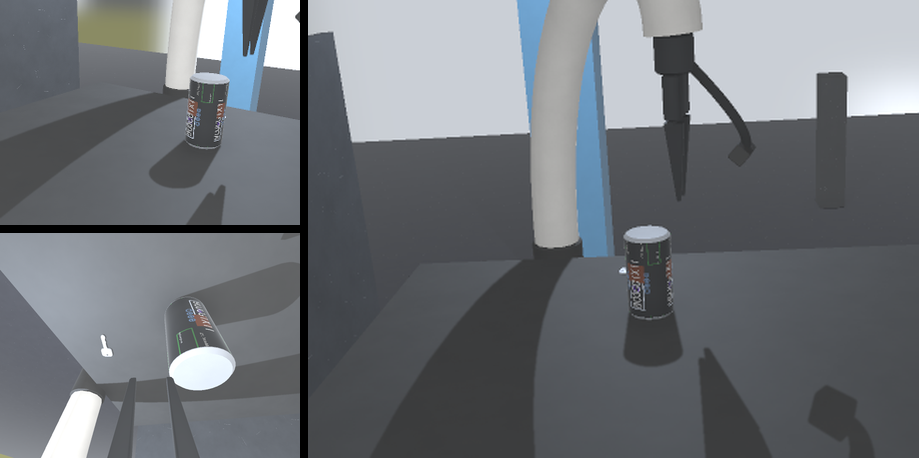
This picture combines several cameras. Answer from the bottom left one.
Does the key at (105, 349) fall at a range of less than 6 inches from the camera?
No

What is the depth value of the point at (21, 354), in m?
1.205 metres or so.

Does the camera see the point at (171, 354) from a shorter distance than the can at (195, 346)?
No

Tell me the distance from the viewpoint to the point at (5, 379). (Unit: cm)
I'd say 144.3 centimetres.

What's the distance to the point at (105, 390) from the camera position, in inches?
About 15.6 inches from the camera.

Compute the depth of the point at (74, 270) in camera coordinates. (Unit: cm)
About 20.2 centimetres.

